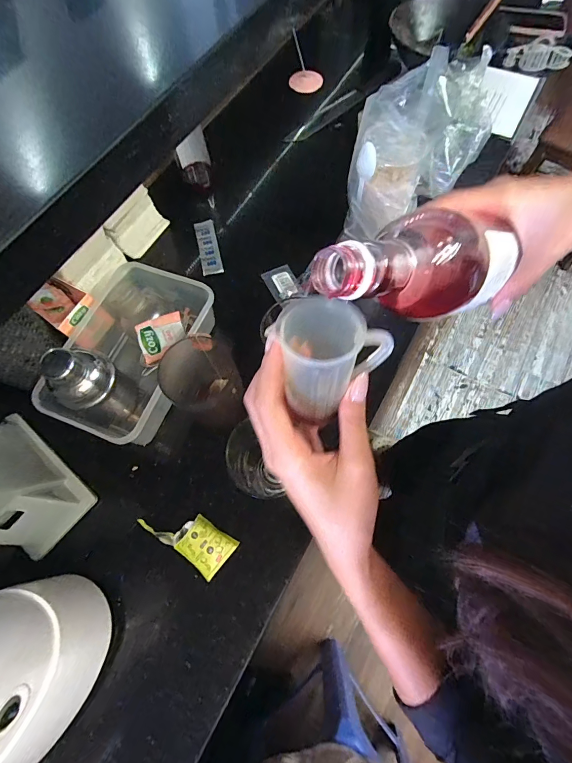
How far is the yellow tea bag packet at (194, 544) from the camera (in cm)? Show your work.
Edges: (137, 519), (211, 581)
Physical size ≈ 12.4 cm
Size in pixels = sqrt((211 - 137)^2 + (581 - 519)^2) = 97 px
Focal length ≈ 360 px
Distance = focal length * physical size / size in pixels = 360 * 12.4 / 97 = 46.0 cm
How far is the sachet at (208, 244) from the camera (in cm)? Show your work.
Edges: (202, 222), (214, 275)
Physical size ≈ 10.0 cm
Size in pixels = sqrt((214 - 202)^2 + (275 - 222)^2) = 54 px
Distance = focal length * physical size / size in pixels = 360 * 10.0 / 54 = 66.7 cm
